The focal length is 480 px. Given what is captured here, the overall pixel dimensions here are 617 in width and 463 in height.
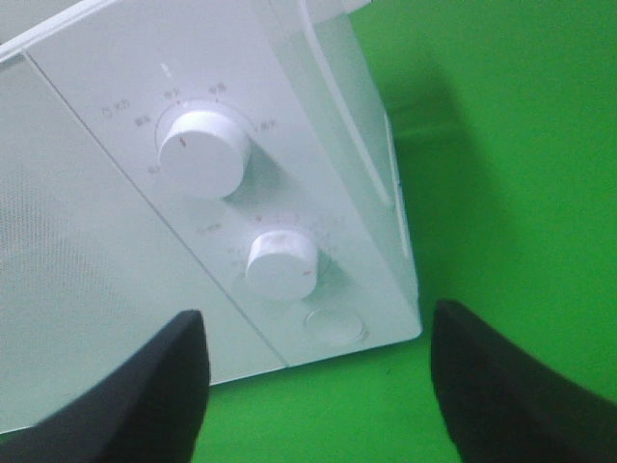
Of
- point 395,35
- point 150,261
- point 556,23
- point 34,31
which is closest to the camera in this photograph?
point 34,31

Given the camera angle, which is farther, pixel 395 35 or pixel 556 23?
pixel 395 35

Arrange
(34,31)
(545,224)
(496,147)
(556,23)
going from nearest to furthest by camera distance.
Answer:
1. (34,31)
2. (545,224)
3. (496,147)
4. (556,23)

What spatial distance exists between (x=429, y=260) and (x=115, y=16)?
23.9cm

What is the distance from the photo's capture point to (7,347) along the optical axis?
0.987ft

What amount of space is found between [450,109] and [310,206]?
30.3 centimetres

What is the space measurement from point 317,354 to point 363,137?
0.134 m

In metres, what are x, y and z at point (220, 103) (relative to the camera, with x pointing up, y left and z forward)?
(0.045, 0.036, 0.198)

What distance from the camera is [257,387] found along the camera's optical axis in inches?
12.06

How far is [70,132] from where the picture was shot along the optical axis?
20.9 centimetres

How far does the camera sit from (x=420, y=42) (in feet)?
2.053

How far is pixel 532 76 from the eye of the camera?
465 millimetres

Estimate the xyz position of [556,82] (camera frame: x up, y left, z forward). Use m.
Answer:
(0.120, -0.224, 0.441)

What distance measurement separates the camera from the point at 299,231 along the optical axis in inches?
9.29

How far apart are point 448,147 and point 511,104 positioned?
0.074m

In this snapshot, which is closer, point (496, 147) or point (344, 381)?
point (344, 381)

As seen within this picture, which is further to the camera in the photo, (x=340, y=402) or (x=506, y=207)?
(x=506, y=207)

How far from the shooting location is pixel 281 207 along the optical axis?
22.8cm

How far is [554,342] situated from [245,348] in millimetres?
171

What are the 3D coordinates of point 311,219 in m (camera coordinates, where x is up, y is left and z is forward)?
(-0.002, -0.001, 0.232)

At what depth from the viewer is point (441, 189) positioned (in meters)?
0.385

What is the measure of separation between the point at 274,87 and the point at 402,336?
0.531 feet

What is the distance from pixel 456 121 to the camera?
456 millimetres
